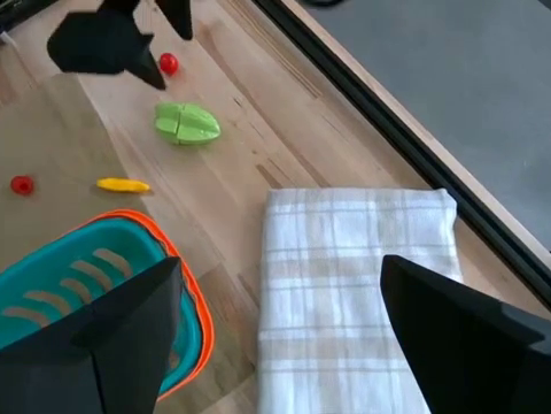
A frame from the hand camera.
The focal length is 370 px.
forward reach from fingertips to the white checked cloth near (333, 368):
17.6 cm
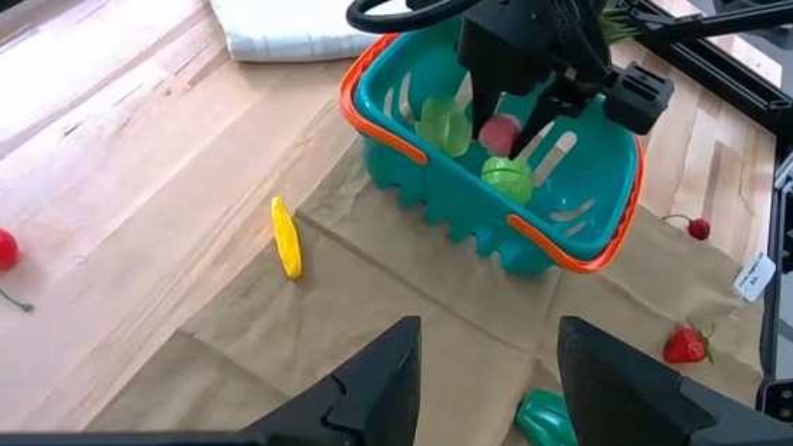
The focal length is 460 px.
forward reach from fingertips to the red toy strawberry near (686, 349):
26.5 cm
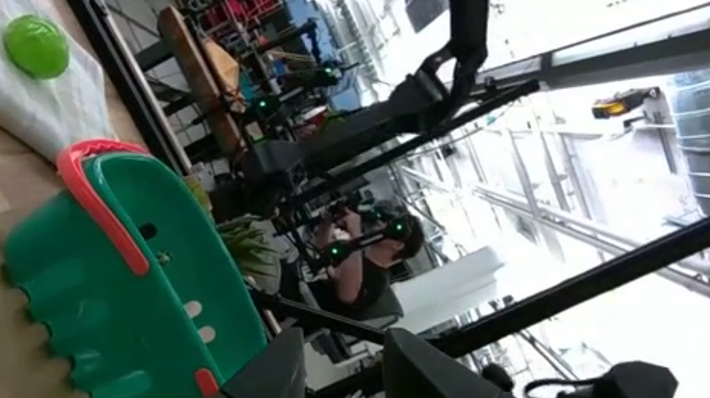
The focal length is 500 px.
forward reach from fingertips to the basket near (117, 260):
17.2 cm
